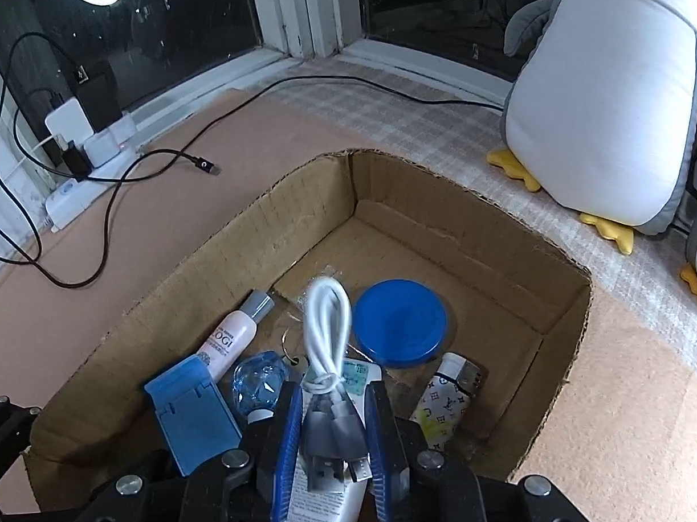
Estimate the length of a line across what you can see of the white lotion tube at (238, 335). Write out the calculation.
Actual size ≈ 1.9 cm
Edges: (222, 321), (248, 344)
Apparent size = √((248 − 222)² + (344 − 321)²) = 35 px
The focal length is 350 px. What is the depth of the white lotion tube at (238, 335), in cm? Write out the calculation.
Depth = focal length × actual size / apparent size = 350 × 1.9 / 35 = 19.0 cm
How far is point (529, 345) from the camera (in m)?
0.178
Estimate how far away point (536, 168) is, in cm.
23.5
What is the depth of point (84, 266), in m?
0.262
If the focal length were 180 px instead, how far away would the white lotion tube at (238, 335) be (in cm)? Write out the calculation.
Depth = focal length × actual size / apparent size = 180 × 1.9 / 35 = 9.8 cm
